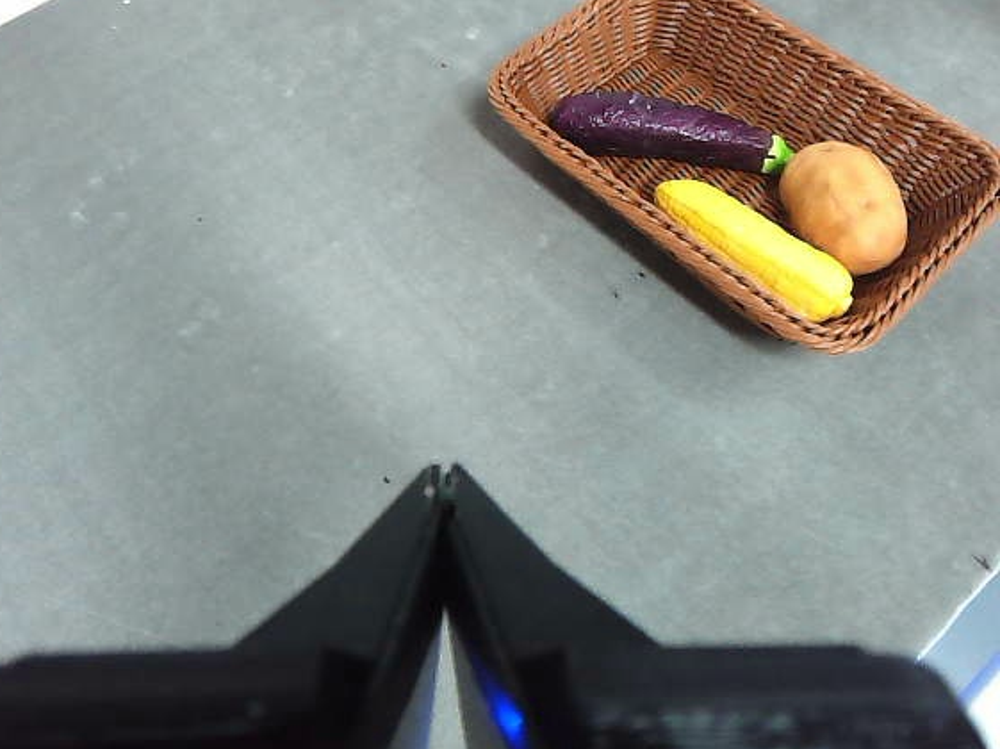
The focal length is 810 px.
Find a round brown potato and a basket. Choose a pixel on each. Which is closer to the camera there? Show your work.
Round brown potato: at (842, 204), depth ≈ 49.2 cm
Basket: at (697, 24), depth ≈ 59.9 cm
Depths: 49.2 < 59.9
Closer: round brown potato
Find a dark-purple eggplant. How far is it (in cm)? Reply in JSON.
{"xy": [662, 129], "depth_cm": 55.4}
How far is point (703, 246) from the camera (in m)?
0.480
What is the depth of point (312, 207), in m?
0.583
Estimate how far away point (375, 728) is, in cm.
7.6
